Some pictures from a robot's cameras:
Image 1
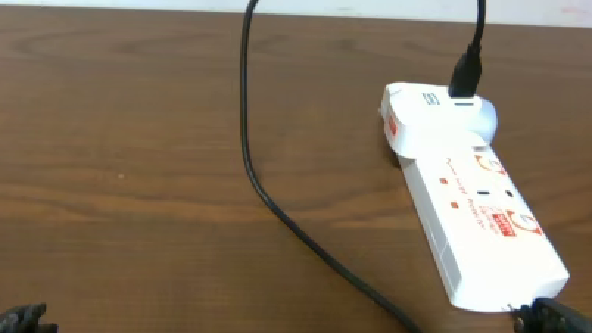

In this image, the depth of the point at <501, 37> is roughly 55.5 centimetres.
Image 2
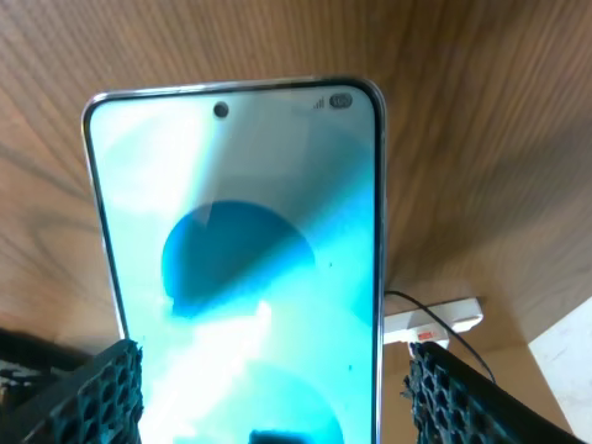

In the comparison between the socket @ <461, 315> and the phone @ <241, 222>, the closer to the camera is the phone.
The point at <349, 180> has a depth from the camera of 8.6 centimetres.
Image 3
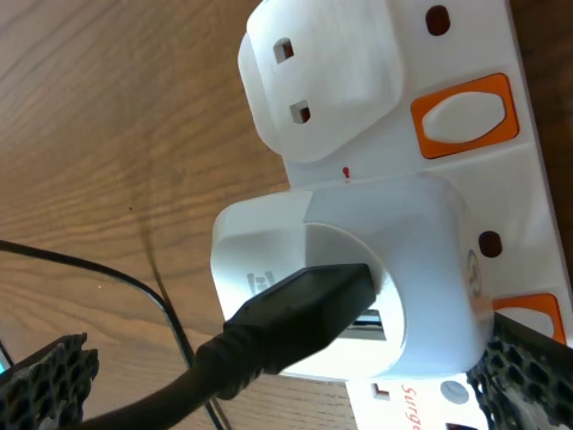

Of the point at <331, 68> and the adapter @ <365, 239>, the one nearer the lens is the adapter @ <365, 239>.
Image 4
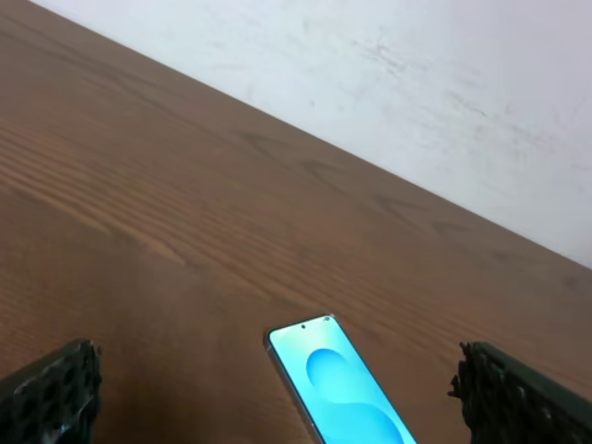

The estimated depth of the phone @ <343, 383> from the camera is 28.4 centimetres.
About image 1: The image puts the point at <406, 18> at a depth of 58.2 centimetres.
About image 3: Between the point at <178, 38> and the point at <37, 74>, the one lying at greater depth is the point at <37, 74>.
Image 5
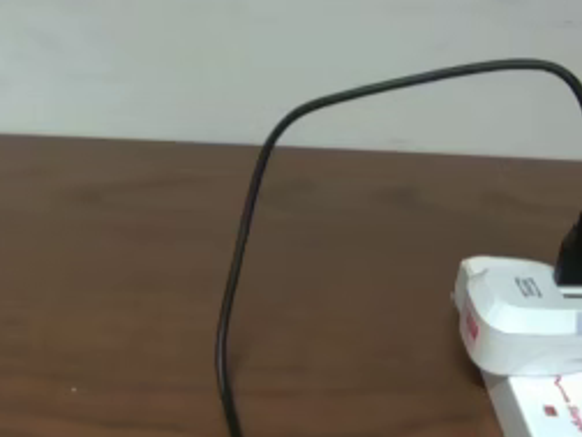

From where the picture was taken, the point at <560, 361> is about 33.5 centimetres away.
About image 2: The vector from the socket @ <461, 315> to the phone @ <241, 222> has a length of 52.1 centimetres.
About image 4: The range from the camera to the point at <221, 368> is 25.8 centimetres.
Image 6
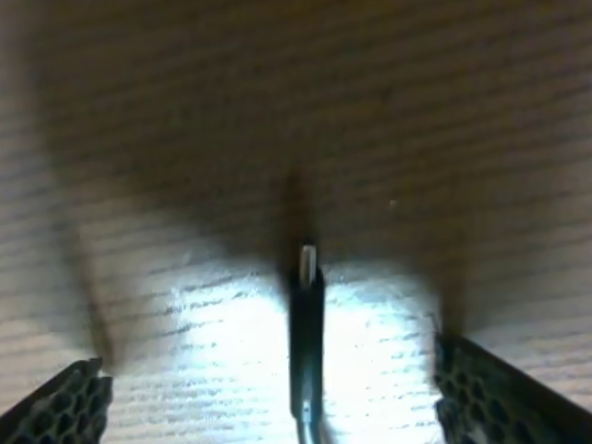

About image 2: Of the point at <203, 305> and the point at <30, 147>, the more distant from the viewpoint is the point at <30, 147>.
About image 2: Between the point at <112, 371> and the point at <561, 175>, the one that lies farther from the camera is the point at <561, 175>.
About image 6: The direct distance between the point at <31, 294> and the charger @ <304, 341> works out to 5.6 centimetres.
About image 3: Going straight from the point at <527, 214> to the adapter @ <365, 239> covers 4.5 centimetres.
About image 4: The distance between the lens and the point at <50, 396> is 7.7 centimetres.
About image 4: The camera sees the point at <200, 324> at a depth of 27.5 centimetres.
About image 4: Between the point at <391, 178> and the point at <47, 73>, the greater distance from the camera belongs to the point at <391, 178>.
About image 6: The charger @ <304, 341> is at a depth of 8.9 centimetres.
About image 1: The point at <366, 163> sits 34.3 centimetres from the camera.
